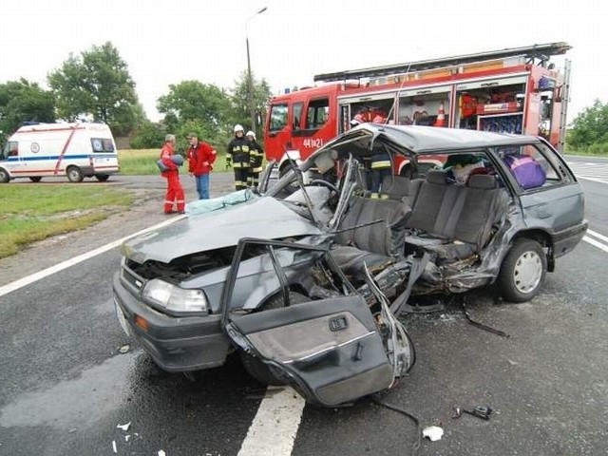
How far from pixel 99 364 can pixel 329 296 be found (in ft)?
5.66

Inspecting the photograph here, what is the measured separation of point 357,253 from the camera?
3389 millimetres

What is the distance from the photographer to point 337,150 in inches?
156

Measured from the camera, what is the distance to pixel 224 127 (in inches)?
2496

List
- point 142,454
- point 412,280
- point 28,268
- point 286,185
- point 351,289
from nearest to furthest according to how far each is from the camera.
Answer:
1. point 142,454
2. point 351,289
3. point 412,280
4. point 286,185
5. point 28,268

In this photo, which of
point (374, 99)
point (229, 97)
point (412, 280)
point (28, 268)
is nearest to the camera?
point (412, 280)

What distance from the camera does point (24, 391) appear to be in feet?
9.14

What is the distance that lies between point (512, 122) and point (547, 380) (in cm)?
728

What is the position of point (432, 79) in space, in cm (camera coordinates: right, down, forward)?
(275, -318, 942)

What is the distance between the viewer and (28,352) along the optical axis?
10.8 feet

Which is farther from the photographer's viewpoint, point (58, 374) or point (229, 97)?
point (229, 97)

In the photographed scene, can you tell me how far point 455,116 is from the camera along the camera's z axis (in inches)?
366

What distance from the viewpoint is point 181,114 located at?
77938mm

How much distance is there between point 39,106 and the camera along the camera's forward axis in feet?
219

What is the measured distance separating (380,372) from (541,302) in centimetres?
233

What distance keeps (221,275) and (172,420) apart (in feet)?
2.80

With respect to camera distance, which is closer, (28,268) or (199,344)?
(199,344)

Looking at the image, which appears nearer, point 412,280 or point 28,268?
point 412,280

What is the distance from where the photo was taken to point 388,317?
2.65 metres

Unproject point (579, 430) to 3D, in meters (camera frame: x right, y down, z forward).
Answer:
(1.42, 1.04, 2.26)

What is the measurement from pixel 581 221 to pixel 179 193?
24.2ft

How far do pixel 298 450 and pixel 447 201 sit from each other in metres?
2.84

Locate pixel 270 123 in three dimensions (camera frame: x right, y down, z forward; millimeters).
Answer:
(-949, -2928, 12398)
